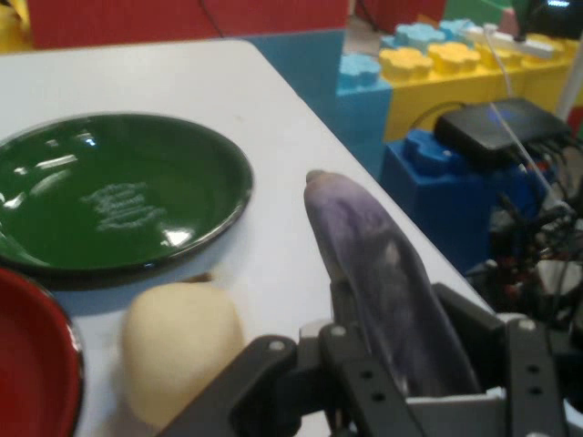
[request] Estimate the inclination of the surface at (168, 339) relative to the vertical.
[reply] 76°
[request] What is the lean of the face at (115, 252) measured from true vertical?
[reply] 89°
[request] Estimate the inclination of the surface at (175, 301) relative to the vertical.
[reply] 83°
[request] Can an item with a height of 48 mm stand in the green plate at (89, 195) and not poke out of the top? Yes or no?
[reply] No
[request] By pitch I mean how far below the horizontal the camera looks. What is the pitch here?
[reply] 37°
